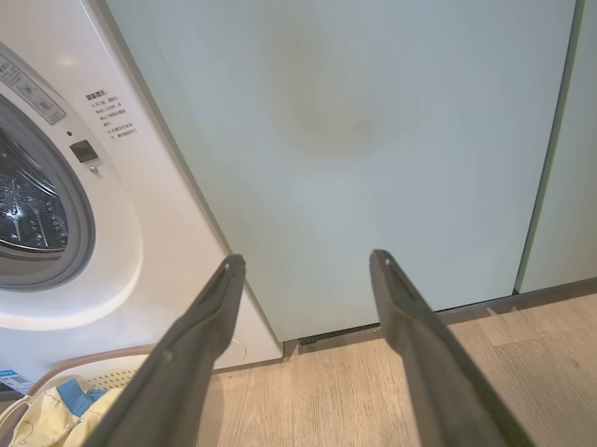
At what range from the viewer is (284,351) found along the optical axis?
597 mm

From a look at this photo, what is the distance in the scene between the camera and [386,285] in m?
0.089

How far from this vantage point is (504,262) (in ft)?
1.510

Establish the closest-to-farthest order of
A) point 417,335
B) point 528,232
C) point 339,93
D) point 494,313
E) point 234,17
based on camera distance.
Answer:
point 417,335, point 234,17, point 339,93, point 528,232, point 494,313

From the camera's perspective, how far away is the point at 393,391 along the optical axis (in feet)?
1.681

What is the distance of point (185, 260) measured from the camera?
0.422 meters

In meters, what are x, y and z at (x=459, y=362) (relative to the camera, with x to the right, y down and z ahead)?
(0.037, 0.032, 0.067)

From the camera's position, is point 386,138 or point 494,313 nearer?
point 386,138

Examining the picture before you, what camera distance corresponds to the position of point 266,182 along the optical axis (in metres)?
0.357

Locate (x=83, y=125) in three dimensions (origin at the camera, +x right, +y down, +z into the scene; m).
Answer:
(-0.229, -0.105, 0.325)

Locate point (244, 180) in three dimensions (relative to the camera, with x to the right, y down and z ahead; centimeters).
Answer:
(-6.2, -5.0, 35.3)

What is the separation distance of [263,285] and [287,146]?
0.222m

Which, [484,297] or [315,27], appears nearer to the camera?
[315,27]

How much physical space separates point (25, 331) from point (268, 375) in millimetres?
428

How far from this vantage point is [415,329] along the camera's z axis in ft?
0.251

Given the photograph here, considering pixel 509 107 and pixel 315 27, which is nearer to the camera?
pixel 315 27

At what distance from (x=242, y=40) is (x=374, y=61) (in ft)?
0.407

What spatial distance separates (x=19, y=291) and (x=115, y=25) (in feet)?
1.491

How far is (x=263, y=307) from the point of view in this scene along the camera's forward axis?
48.6 cm

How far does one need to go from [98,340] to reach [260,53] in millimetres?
538

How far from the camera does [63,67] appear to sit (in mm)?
276

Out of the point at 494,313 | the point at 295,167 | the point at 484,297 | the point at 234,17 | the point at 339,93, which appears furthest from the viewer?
the point at 494,313

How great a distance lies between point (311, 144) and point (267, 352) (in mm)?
412
